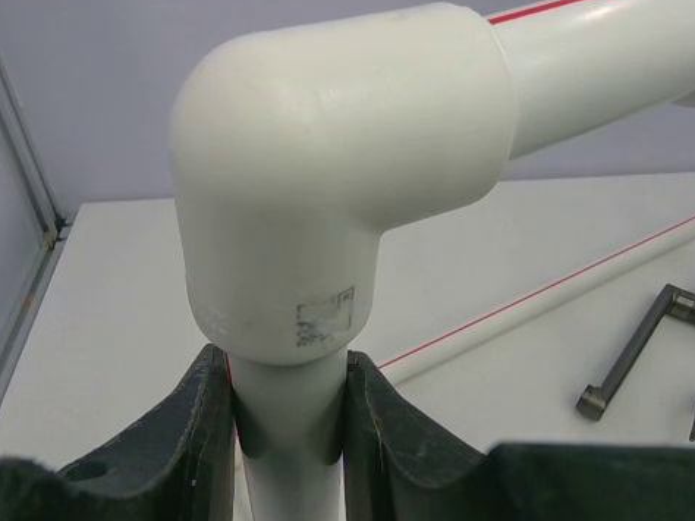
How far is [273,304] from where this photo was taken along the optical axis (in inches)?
3.67

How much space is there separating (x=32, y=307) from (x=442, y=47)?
60.4 cm

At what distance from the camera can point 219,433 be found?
0.336ft

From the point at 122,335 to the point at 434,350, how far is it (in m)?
0.297

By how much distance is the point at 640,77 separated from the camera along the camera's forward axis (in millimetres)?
115

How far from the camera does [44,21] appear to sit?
0.568 meters

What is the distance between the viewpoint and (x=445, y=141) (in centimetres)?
9.0

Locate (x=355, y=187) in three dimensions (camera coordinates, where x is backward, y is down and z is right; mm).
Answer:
(-86, -11, 1)

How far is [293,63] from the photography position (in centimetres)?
8.4

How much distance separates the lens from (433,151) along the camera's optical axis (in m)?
0.090

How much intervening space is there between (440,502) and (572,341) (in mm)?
551

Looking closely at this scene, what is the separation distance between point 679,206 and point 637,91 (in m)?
0.688

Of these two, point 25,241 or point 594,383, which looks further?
point 25,241

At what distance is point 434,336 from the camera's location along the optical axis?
550mm

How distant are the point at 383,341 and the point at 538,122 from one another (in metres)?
0.451

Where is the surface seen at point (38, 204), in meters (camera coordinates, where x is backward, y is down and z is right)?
(-0.678, -0.068, -0.377)

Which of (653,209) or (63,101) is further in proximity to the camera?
(653,209)

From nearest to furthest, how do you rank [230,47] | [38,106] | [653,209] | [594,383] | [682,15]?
[230,47] < [682,15] < [594,383] < [38,106] < [653,209]

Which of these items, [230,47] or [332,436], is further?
[332,436]

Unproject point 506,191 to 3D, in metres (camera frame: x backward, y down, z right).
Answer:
(-0.734, -0.084, 0.195)

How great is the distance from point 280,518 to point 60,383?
43.5 centimetres

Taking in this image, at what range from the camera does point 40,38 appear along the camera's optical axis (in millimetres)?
578

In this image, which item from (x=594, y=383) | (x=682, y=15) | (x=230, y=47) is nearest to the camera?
(x=230, y=47)
